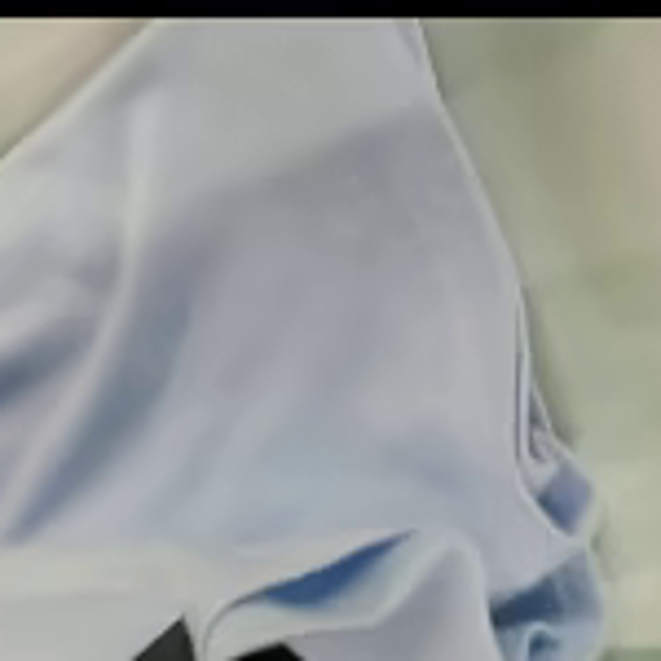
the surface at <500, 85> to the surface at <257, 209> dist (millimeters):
62
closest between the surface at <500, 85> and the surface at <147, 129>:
surface at <500, 85>
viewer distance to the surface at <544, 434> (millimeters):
233
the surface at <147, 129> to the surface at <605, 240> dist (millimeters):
114
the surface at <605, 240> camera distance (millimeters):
219
